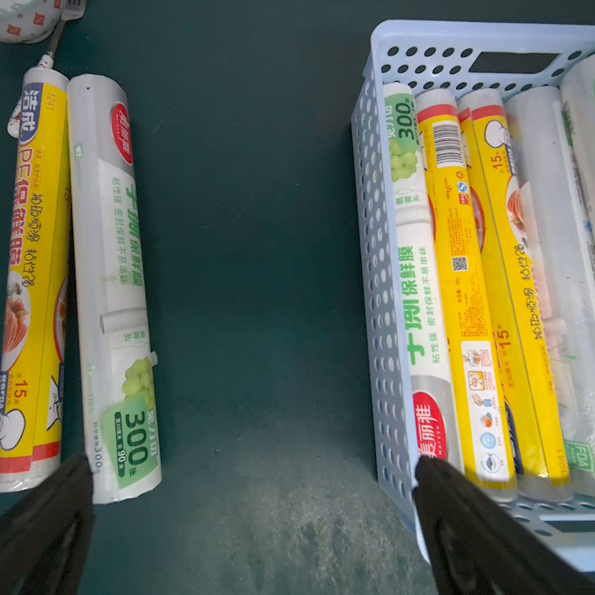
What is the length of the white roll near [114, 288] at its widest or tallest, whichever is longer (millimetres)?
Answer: 297 mm
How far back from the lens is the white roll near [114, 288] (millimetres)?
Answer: 236 mm
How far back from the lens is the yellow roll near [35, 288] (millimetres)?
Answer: 243 mm
